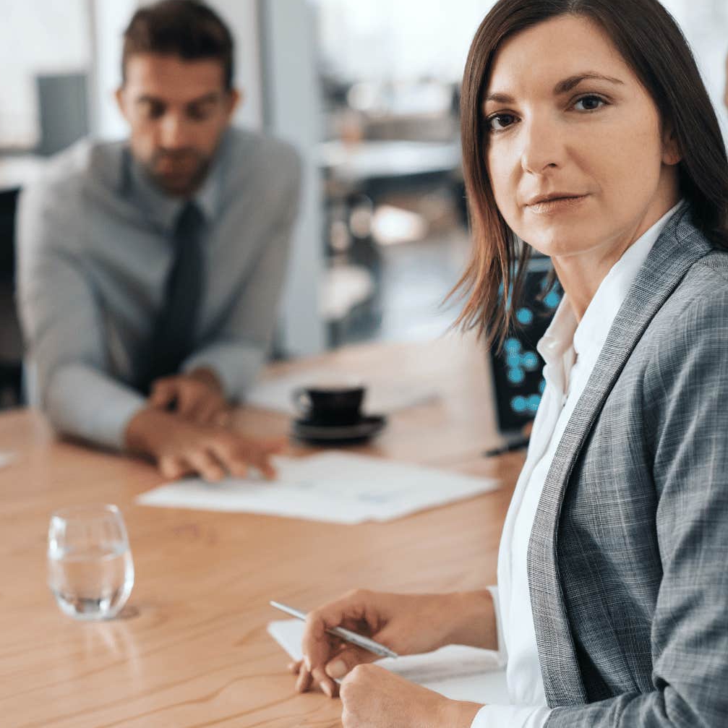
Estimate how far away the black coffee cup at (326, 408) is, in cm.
226.4
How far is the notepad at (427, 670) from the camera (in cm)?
137.0
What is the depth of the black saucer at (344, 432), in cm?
225.6
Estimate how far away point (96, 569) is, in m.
1.50
